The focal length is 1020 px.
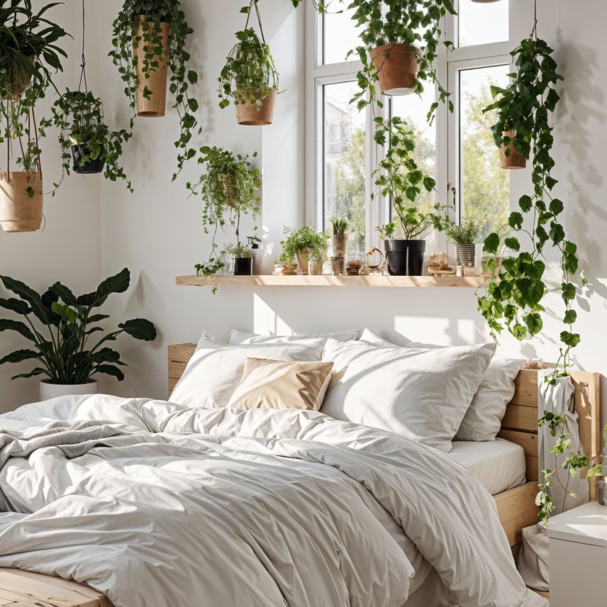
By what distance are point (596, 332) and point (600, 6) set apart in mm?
1302

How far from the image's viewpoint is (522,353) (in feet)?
14.5

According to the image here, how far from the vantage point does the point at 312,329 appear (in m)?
5.12

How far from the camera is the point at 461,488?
3.69 meters

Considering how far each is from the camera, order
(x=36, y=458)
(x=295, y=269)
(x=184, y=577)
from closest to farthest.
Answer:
(x=184, y=577), (x=36, y=458), (x=295, y=269)

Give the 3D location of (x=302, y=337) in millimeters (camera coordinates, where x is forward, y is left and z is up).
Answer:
(4913, 5, -166)

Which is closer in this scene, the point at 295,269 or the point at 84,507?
the point at 84,507

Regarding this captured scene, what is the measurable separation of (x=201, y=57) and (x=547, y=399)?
2.66 m

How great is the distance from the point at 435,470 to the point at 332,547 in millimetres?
655

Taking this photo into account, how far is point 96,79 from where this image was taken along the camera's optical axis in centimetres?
593

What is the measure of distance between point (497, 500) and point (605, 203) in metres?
1.26

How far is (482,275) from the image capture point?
4.40m

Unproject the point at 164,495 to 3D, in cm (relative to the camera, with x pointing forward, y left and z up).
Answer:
(303, 41, -57)

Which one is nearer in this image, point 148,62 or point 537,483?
point 537,483

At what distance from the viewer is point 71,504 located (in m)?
3.04

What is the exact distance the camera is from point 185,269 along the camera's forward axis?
5612 millimetres

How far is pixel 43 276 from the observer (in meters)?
5.82

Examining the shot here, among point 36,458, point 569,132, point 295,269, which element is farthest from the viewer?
point 295,269

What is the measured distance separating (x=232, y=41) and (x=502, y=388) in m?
2.37

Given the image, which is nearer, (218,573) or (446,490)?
(218,573)

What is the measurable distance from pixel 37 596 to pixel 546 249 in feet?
8.36

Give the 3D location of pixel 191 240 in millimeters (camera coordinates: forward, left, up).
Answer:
(5579, 611, 347)

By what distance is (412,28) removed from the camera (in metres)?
4.56
